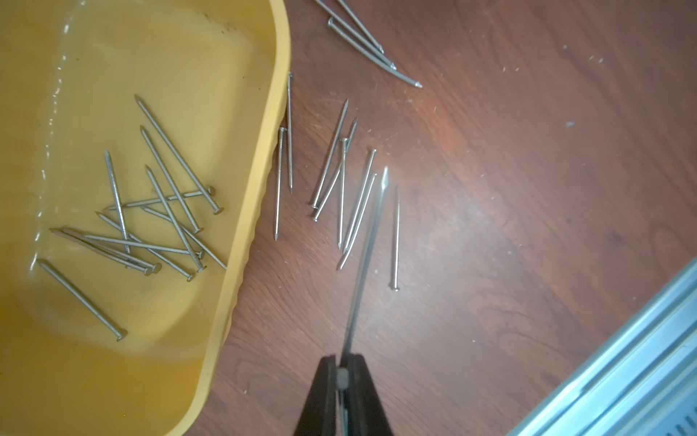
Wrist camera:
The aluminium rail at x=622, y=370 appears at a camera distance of 21.3 centimeters.
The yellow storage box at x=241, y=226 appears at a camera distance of 10.3 centimeters.
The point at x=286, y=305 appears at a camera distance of 19.0 centimeters.
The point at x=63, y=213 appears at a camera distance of 16.9 centimeters.
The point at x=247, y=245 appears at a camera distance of 10.6 centimeters.
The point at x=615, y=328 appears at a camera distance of 20.7 centimeters.
